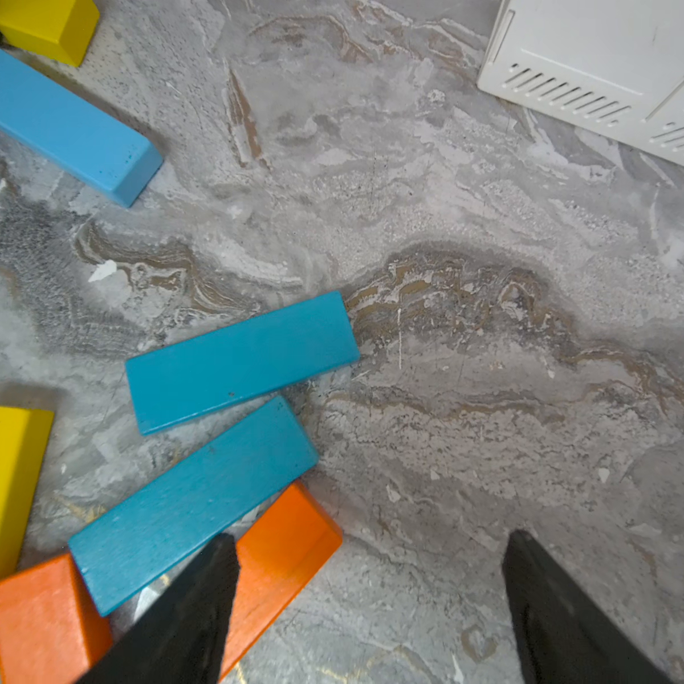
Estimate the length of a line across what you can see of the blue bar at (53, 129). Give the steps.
True span ≈ 3.0 cm
Edge pixels: (39, 153), (75, 94)
Span in the image = sqrt((75 - 39)^2 + (153 - 94)^2) = 69 px
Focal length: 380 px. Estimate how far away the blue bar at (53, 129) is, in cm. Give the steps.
Depth = focal length * true span / span in the image = 380 * 3.0 / 69 = 16.5 cm
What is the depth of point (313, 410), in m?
0.169
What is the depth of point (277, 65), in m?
0.202
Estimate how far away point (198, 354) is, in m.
0.156
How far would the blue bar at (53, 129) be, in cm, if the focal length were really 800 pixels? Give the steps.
Depth = focal length * true span / span in the image = 800 * 3.0 / 69 = 34.8 cm
